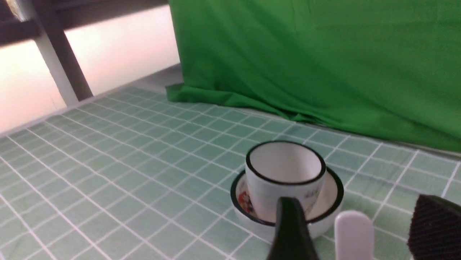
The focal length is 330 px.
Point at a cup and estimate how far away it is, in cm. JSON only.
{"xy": [285, 167], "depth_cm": 34.6}
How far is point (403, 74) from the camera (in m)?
0.434
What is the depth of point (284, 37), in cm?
52.7
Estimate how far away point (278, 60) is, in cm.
55.7
